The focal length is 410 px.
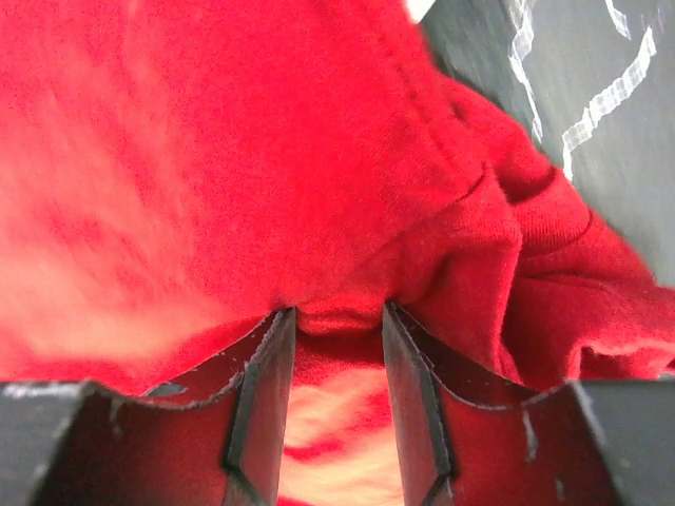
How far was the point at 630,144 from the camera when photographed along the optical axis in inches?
4.87

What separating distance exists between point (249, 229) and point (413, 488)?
83mm

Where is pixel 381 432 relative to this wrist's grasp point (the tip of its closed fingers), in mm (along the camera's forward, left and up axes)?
(13, -17, -50)

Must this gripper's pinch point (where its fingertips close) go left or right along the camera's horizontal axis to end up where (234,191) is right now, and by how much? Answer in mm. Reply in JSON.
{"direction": "left", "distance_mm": 30}

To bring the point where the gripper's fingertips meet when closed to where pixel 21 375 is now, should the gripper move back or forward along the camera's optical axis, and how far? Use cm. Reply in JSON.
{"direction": "forward", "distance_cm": 2.2}

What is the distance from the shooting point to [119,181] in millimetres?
127

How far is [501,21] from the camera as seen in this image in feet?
0.351

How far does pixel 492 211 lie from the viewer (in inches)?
4.67

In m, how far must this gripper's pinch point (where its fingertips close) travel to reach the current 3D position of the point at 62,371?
0.118

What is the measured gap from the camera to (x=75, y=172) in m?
0.127

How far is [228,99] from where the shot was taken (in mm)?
112

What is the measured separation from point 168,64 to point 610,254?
0.146m

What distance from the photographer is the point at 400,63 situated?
0.355 ft

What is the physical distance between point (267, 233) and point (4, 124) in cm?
8.3

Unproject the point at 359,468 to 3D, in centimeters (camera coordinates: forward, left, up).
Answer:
(17.7, -0.7, -9.1)

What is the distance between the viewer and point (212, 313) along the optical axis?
14.0cm

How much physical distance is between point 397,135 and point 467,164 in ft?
0.073

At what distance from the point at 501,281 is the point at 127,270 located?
4.82 inches

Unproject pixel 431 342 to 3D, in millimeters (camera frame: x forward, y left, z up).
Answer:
(103, -23, -21)

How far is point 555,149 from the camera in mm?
124

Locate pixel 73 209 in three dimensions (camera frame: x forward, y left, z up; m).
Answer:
(0.133, 0.087, 0.016)

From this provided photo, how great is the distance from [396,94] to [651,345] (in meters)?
0.109

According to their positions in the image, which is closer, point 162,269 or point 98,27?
point 98,27
